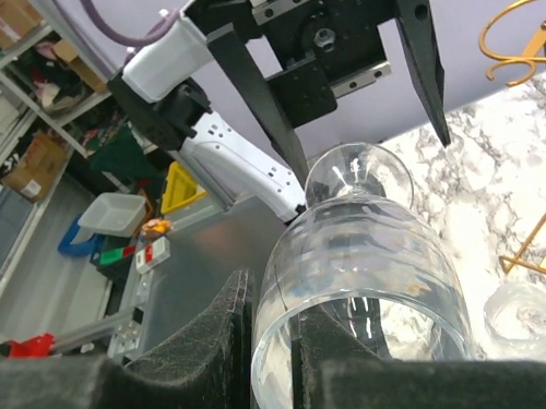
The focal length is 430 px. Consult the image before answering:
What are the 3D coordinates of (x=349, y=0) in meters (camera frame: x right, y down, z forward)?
(0.050, -0.133, 0.283)

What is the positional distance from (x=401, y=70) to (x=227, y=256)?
511 millimetres

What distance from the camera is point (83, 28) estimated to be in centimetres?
74.9

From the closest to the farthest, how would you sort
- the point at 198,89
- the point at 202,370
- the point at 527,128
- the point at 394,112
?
the point at 202,370, the point at 198,89, the point at 527,128, the point at 394,112

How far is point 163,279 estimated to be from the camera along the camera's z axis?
0.976m

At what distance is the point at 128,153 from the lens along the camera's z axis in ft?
8.473

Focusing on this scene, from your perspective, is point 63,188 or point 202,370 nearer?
point 202,370

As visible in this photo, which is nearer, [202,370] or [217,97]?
[202,370]

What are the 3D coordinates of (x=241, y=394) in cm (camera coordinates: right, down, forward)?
(-0.6, 3.8, 8.5)

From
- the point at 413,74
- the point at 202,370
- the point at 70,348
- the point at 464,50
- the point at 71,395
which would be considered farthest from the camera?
the point at 70,348

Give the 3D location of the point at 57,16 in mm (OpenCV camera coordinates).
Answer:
(-351, -306, 723)

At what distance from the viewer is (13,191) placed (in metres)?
2.232

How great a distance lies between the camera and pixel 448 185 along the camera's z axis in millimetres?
720

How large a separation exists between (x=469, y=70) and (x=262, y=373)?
0.847 meters

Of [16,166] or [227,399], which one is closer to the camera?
[227,399]

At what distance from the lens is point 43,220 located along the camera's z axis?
9.015ft

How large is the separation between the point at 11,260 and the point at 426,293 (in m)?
2.342

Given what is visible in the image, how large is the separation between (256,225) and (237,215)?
79 millimetres

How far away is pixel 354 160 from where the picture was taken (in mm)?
273

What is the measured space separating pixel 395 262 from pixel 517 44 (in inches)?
33.03

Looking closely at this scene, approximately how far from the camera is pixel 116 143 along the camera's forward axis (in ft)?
8.202

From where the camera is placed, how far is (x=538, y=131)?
69.2cm

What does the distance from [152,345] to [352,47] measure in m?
0.736
